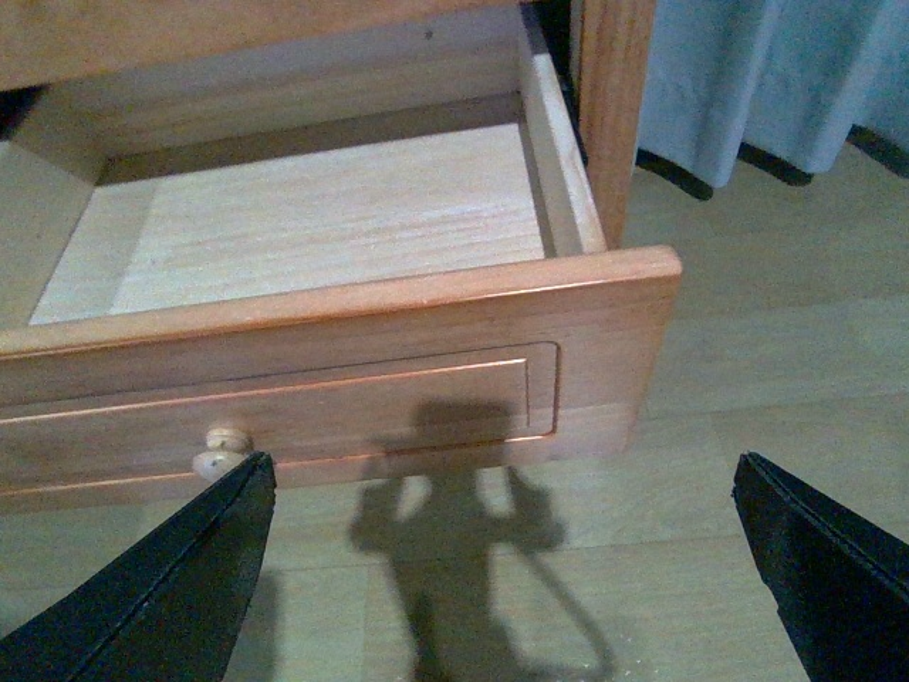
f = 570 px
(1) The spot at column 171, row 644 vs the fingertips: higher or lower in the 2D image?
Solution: The spot at column 171, row 644 is lower in the 2D image.
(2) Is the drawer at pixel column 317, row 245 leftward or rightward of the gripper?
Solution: Left, I think.
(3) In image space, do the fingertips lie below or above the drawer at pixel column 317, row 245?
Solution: In the picture, the fingertips are below the drawer at pixel column 317, row 245.
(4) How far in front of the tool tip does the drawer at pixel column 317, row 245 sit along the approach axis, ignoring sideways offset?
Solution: About 0.284 metres.
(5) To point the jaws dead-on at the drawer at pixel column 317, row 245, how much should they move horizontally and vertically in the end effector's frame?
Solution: Move the gripper 0.100 metres left and 0.060 metres down.
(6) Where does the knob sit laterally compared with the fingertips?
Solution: 0.112 metres left, approximately.
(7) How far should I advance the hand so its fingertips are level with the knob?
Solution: About 0.126 metres, forward only.
